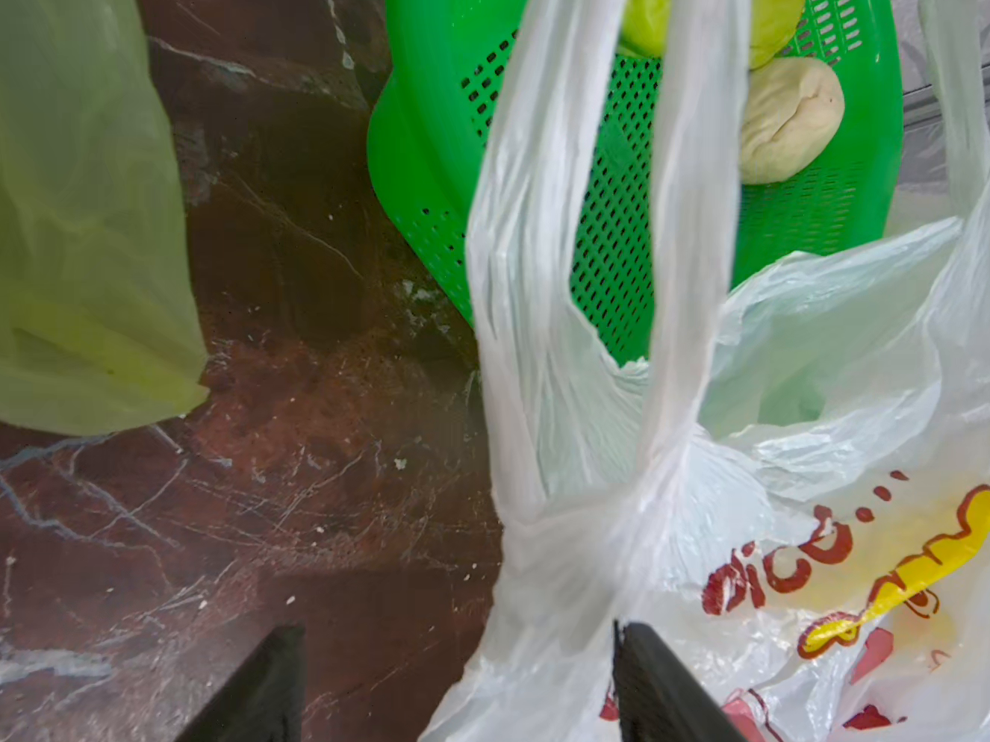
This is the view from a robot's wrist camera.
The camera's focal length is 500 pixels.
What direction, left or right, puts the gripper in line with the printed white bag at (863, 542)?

right

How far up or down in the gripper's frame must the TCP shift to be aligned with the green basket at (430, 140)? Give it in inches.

3 inches up

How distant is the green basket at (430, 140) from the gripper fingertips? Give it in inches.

4 inches

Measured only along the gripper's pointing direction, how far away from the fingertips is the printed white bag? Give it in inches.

2 inches

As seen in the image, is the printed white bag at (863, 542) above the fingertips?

yes

